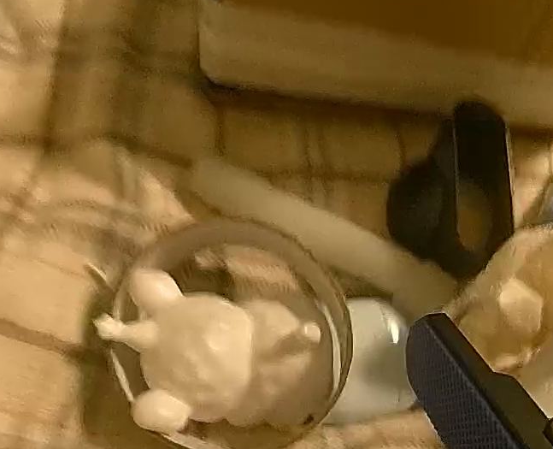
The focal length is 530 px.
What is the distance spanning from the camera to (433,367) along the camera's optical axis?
101 millimetres

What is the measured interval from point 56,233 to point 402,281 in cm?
13.8

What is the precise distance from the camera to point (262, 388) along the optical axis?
16.9cm

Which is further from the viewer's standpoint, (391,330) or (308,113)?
(308,113)

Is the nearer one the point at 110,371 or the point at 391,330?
the point at 110,371

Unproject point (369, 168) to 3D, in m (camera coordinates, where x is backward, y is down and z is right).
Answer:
(-0.251, -0.026, 0.045)

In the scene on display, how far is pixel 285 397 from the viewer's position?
0.558ft

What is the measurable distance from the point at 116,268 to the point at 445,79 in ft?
0.530

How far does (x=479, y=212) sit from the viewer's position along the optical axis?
209 mm

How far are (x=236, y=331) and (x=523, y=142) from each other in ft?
0.634

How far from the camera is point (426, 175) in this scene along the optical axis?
0.229 meters

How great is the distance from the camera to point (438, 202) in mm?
214

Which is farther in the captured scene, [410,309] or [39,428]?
[410,309]

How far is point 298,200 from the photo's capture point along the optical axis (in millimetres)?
228

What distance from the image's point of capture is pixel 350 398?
188 millimetres

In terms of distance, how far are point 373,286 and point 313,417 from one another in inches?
2.61

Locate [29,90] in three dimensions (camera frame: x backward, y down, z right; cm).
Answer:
(-22.2, -6.2, -11.5)
